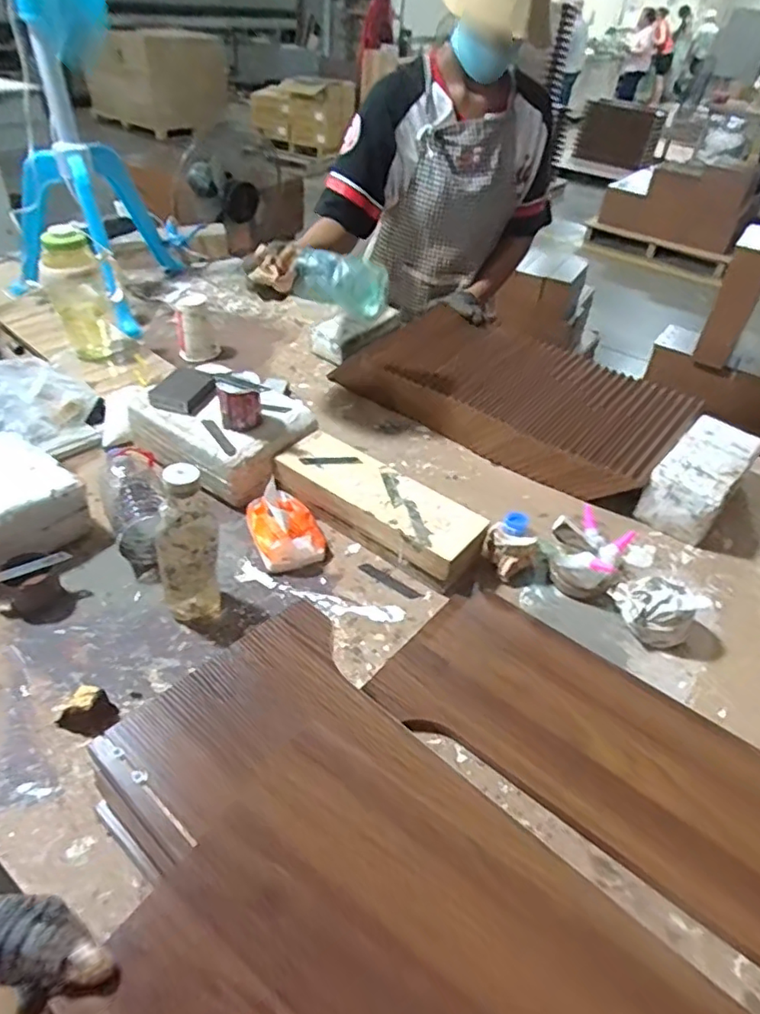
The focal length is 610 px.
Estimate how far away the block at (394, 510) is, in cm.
92.8
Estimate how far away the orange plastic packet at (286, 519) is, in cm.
90.1
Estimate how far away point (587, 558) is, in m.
0.832
